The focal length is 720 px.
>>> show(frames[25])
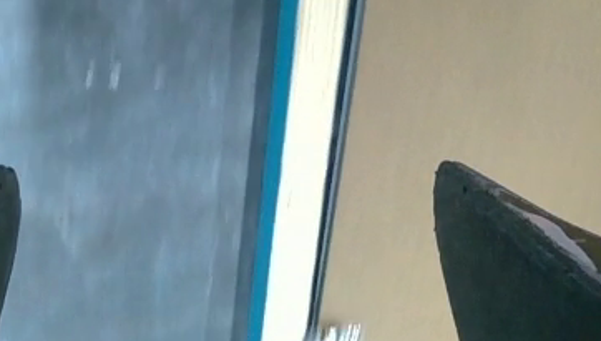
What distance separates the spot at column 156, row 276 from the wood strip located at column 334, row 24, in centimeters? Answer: 10 centimetres or so.
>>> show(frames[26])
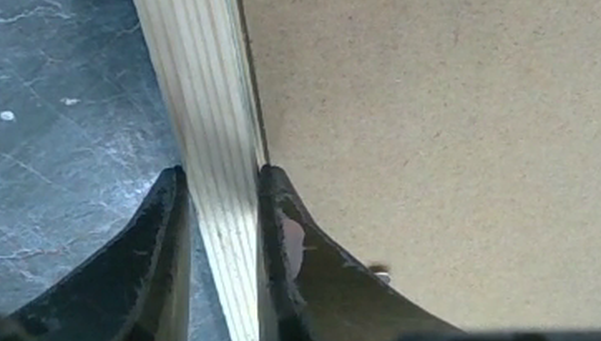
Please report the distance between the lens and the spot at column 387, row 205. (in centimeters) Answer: That's 18 centimetres.
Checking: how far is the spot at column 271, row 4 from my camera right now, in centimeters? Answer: 13 centimetres or so.
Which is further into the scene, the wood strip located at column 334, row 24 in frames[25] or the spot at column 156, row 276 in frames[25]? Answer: That would be the spot at column 156, row 276 in frames[25].
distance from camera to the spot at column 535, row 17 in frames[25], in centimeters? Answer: The camera is 23 centimetres from the spot at column 535, row 17 in frames[25].
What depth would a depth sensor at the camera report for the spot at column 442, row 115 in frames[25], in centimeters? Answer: The camera is 24 centimetres from the spot at column 442, row 115 in frames[25].
